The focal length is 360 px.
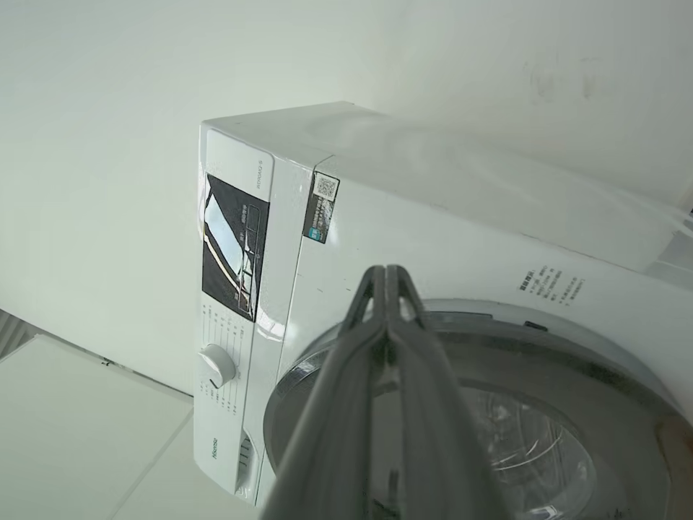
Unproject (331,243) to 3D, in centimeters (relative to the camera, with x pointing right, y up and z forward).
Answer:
(-1.4, 1.5, 34.0)

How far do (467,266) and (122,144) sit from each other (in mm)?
1223

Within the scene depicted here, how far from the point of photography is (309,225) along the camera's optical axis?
0.34 metres

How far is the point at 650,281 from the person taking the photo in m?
0.26

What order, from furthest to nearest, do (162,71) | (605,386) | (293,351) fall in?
(162,71) > (293,351) > (605,386)

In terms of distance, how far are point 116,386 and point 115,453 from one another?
358mm

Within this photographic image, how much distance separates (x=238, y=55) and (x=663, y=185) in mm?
1048

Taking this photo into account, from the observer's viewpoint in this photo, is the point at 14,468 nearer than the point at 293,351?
No

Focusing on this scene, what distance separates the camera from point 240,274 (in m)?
0.40

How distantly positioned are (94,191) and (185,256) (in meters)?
0.39

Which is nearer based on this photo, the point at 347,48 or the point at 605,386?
the point at 605,386

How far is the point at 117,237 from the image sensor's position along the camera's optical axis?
1.34m

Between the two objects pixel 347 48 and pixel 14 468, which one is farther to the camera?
pixel 14 468

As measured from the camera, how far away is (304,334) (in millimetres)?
403

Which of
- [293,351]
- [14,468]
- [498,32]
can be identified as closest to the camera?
[293,351]

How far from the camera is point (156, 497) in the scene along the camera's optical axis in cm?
122.2

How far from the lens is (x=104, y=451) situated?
134.3 centimetres

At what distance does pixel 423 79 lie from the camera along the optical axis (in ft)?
2.57

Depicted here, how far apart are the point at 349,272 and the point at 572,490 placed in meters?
0.39

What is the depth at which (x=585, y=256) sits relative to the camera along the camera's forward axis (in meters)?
0.27

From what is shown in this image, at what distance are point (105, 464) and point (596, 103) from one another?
5.989ft

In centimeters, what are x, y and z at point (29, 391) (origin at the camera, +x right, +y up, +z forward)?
(-128.9, -53.5, 152.7)

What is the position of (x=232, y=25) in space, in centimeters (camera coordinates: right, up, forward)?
(-27.8, 57.4, 88.8)
